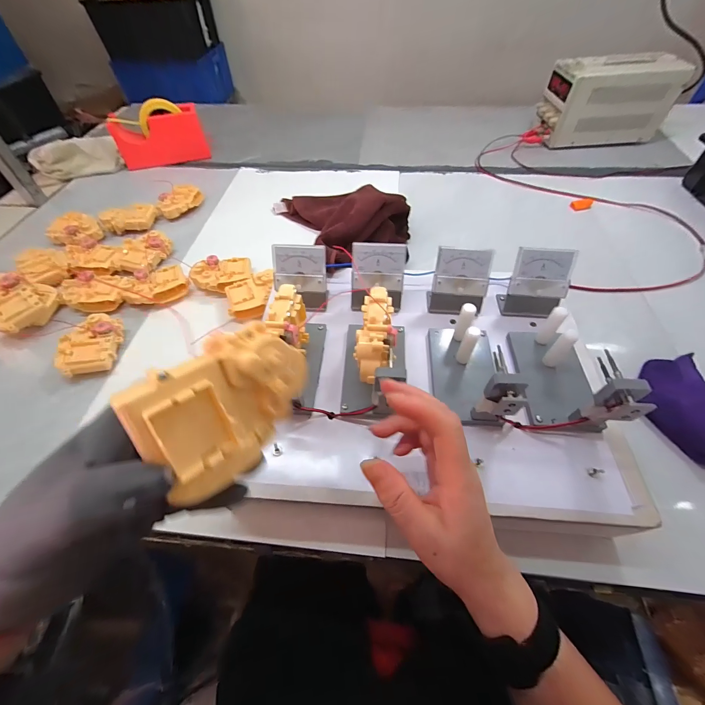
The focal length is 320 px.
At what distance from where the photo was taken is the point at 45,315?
0.494 meters

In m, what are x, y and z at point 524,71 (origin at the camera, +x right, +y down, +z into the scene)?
(0.959, -1.571, 1.804)

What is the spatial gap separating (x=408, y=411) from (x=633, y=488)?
0.811 feet

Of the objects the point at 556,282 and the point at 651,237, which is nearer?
the point at 556,282

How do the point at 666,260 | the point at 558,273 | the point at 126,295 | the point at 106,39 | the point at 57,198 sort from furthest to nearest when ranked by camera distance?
the point at 106,39 → the point at 57,198 → the point at 666,260 → the point at 126,295 → the point at 558,273

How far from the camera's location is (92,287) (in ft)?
1.678

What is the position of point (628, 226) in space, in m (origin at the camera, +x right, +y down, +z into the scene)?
(0.537, -0.244, 0.628)

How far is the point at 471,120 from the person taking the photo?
3.194 ft

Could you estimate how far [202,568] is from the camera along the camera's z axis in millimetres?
708

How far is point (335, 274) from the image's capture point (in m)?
0.464

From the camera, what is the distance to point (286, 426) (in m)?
0.331

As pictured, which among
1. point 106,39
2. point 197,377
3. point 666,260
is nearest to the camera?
point 197,377

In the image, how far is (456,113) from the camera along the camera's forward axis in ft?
3.395

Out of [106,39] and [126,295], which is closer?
[126,295]

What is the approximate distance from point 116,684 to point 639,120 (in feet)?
4.948

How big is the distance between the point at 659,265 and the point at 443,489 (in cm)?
67.5

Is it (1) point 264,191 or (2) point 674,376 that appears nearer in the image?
(2) point 674,376

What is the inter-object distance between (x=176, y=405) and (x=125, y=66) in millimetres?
2333

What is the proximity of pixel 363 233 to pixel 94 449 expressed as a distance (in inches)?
17.77

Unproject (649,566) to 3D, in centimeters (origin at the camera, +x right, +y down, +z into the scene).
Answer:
(29.7, 21.5, 32.4)

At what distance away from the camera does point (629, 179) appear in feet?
2.556

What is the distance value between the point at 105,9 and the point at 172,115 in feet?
4.710

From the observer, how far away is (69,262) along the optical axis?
1.782ft
